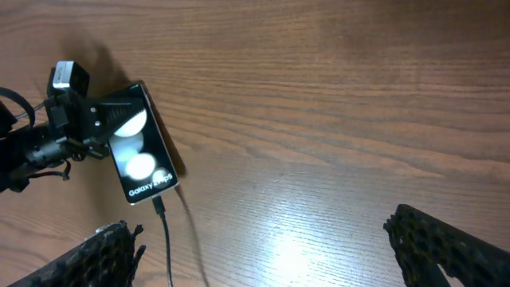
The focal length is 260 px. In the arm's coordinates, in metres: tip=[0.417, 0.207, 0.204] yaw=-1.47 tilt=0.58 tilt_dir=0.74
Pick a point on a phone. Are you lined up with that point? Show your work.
Phone: at (144, 166)
Where the gripper would land: (321, 178)
Error right in the picture ≈ -0.225 m
Error up in the picture ≈ 0.008 m
Picture right, in the arm's axes = (cos(yaw), sin(yaw)) = (cos(-1.47), sin(-1.47)) = (0.101, -0.995)
Picture up, in the arm's axes = (-sin(yaw), cos(yaw)) = (0.995, 0.101)
Move = error right · picture right + error up · picture up = -0.225 · (0.101, -0.995) + 0.008 · (0.995, 0.101) = (-0.015, 0.225) m
New position = tip + move = (0.417, 0.207) + (-0.015, 0.225) = (0.402, 0.432) m
Length of the move = √((-0.015)² + 0.225²) = 0.225 m
Lined up (within 0.02 m)? 0.225 ≥ 0.02, so no
